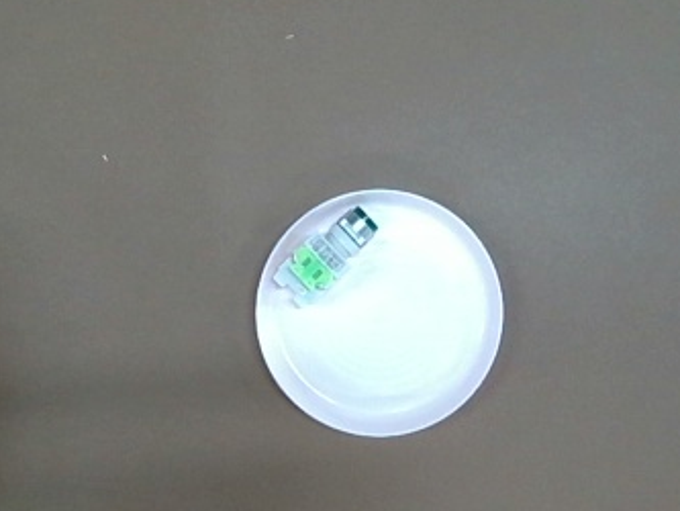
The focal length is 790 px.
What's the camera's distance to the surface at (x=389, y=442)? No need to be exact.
roughly 60 cm
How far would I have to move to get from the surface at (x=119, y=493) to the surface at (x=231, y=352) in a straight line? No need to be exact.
roughly 14 cm
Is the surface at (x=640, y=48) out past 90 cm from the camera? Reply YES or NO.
NO
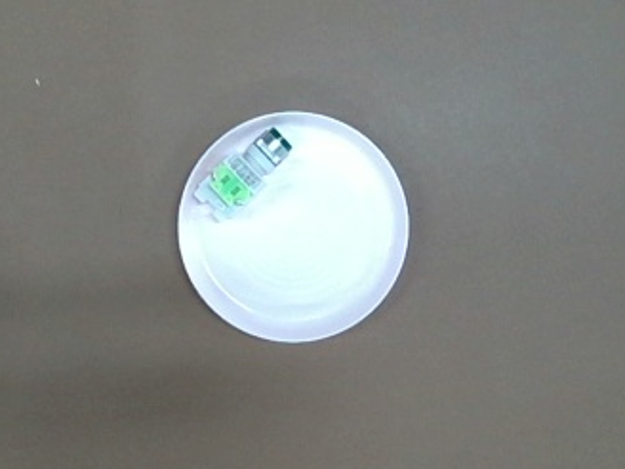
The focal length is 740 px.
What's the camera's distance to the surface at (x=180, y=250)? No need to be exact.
roughly 61 cm
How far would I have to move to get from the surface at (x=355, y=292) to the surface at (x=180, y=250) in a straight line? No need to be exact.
roughly 15 cm
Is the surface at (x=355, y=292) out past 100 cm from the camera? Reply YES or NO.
NO
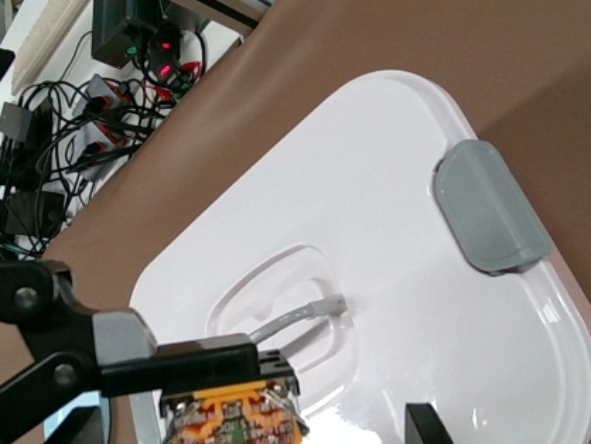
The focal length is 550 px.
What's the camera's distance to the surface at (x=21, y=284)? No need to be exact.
roughly 12 cm
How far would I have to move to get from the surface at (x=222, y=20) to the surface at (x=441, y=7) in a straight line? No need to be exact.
roughly 24 cm
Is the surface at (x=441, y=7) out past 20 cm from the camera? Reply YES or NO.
YES
